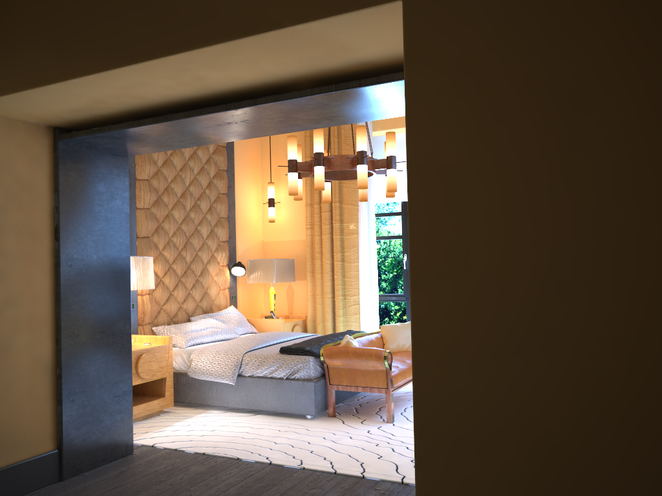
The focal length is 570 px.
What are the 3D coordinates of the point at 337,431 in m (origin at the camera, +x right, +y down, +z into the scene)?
(0.05, 1.33, 4.45)

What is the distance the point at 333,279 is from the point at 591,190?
563 cm

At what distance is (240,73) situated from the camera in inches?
106

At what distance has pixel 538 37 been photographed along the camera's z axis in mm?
1808

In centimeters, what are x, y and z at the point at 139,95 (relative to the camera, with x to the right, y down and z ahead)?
(-100, -86, 299)

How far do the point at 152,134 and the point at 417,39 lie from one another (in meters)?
2.03

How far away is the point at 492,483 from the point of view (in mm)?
1858

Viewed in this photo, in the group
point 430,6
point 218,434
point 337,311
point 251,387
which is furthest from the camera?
point 337,311

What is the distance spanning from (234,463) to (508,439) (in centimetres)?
242

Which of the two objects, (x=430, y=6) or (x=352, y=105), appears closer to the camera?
(x=430, y=6)

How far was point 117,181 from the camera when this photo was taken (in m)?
4.00

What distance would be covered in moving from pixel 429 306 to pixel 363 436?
2613 millimetres

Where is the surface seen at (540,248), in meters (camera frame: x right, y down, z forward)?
(0.66, -0.03, 1.80)

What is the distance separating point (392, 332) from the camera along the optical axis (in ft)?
19.4

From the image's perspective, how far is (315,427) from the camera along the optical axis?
459cm

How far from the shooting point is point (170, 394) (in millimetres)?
5194

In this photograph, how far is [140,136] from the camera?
11.5ft

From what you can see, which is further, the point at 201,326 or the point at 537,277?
the point at 201,326

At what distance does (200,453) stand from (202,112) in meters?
2.35

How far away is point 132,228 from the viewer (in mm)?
5698

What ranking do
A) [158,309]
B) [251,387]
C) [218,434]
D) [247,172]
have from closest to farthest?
[218,434] → [251,387] → [158,309] → [247,172]

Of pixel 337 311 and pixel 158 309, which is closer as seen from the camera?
pixel 158 309

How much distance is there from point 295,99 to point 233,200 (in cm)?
453
